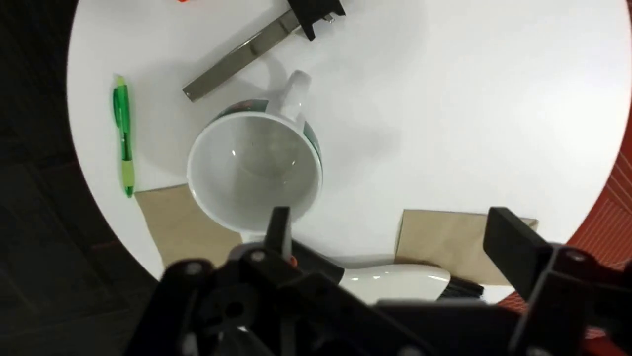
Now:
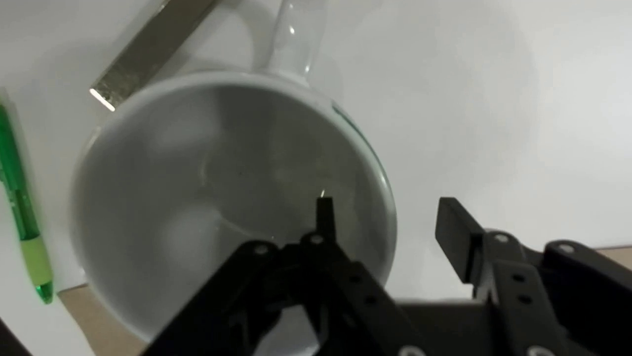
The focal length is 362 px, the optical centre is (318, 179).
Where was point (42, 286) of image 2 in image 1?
[128, 187]
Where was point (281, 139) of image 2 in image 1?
[277, 130]
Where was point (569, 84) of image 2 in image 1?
[428, 125]
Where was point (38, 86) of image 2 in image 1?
[148, 79]
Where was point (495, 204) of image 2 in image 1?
[385, 180]
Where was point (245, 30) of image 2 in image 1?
[266, 70]
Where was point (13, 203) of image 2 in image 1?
[122, 140]
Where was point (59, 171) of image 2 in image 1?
[150, 125]
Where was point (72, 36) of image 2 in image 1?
[173, 57]
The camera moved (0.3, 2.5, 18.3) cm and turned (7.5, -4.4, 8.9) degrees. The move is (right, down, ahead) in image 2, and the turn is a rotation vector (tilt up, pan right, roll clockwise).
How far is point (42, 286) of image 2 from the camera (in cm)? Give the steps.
Same point in image 1: (128, 187)
Lens distortion: small
With the camera's turn undone = (128, 187) rotated by (-7.5, 4.4, -8.9) degrees = (166, 260)
Parallax in x = 166 - 42 = 124 px
Pixels from centre = 166 - 318 = -152 px
Depth = (focal length * move right - pixels from centre * move ahead) / parallax = (362 * 0.3 - (-152) * 18.3) / 124 = (108.6 - (-2781.6)) / 124 = 2890.2 / 124 = 23.3 cm
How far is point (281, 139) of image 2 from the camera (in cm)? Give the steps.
Same point in image 1: (277, 130)
Lens distortion: small
With the camera's turn undone = (277, 130) rotated by (-7.5, 4.4, -8.9) degrees = (302, 182)
Parallax in y = 182 - 139 = 43 px
Pixels from centre = 182 - 179 = 3 px
Depth = (focal length * move down - pixels from centre * move ahead) / parallax = (362 * 2.5 - 3 * 18.3) / 43 = (905 - 54.9) / 43 = 850.1 / 43 = 19.8 cm
